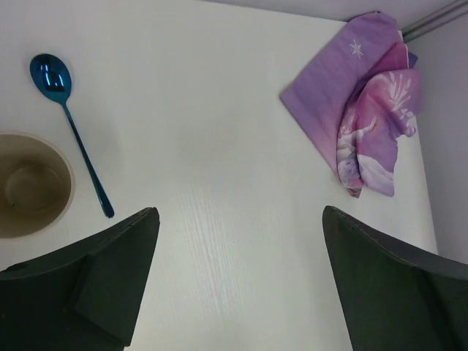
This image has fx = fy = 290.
Q1. Which way should the camera turn, right or left, for the cup at (36, 175) to still be visible after whatever is at the centre of the current view has left the frame?
A1. left

Q2. Which side of the frame, left or right, is free of the spoon at (49, 72)?
A2. right

Q3. Which half of the photo would a careless crop have to discard to lose the cup at (36, 175), left or right?
A3. left

